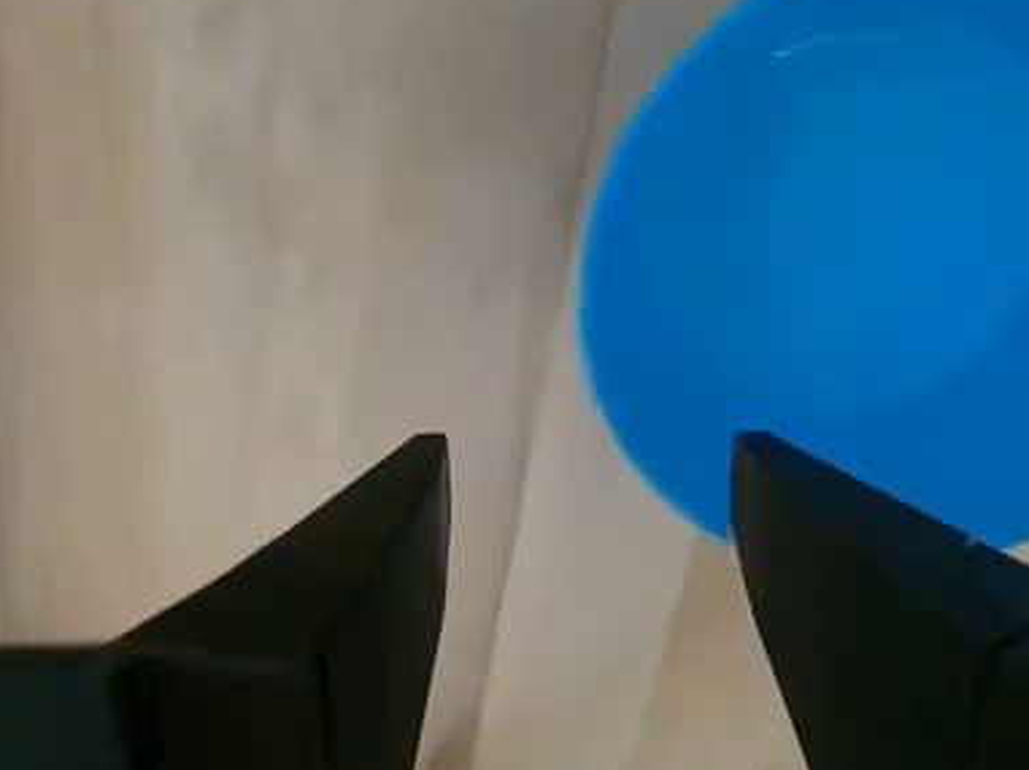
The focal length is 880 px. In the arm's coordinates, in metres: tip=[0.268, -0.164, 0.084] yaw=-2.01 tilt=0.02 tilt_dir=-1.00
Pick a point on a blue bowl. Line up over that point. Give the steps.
Blue bowl: at (943, 263)
Where the gripper would land: (559, 272)
Error right in the picture: about 0.086 m
Error up in the picture: about 0.004 m
Picture right, in the arm's axes = (cos(yaw), sin(yaw)) = (cos(-2.01), sin(-2.01)) = (-0.425, -0.905)
Picture up, in the arm's axes = (-sin(yaw), cos(yaw)) = (0.905, -0.425)
Move = error right * picture right + error up * picture up = 0.086 * (-0.425, -0.905) + 0.004 * (0.905, -0.425) = (-0.033, -0.080) m
Target = tip + move = (0.268, -0.164) + (-0.033, -0.080) = (0.235, -0.244) m
Distance to move = sqrt((-0.033)^2 + (-0.080)^2) = 0.087 m
Already lined up (within 0.02 m)? 0.087 >= 0.02, so no
